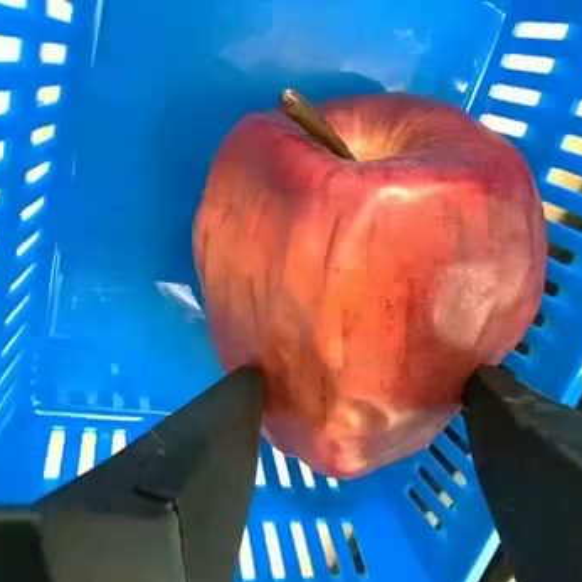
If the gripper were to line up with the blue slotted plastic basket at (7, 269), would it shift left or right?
left
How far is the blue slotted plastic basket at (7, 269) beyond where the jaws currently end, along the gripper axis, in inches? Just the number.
1.1
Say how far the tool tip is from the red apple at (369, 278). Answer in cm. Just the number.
3.1
